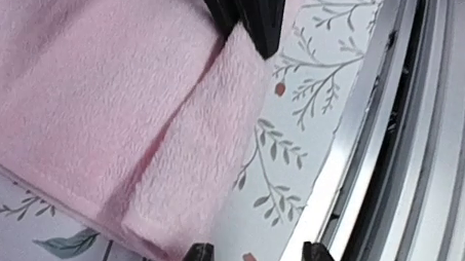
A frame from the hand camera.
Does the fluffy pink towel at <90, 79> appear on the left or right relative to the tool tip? Left.
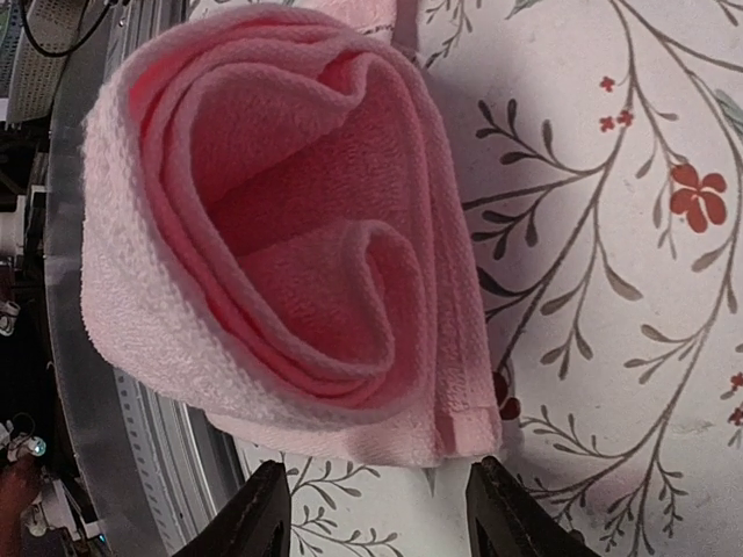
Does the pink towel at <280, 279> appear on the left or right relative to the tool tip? Left.
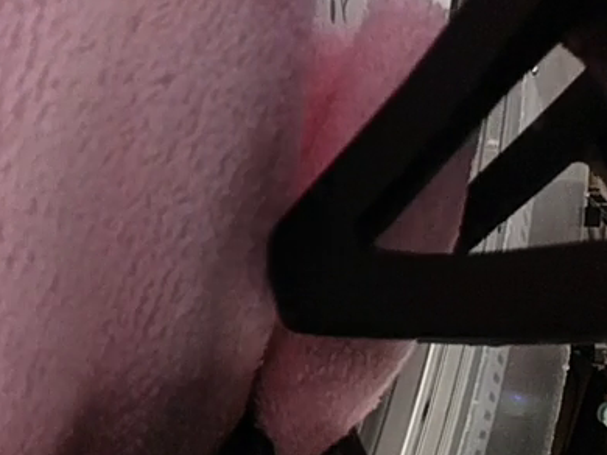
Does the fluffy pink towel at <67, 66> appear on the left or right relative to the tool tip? Left.
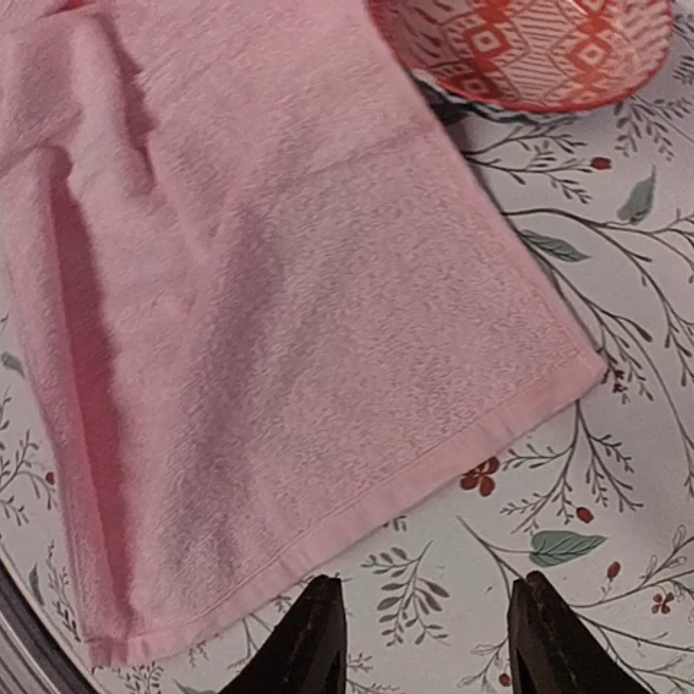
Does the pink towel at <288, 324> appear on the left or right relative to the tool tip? Left.
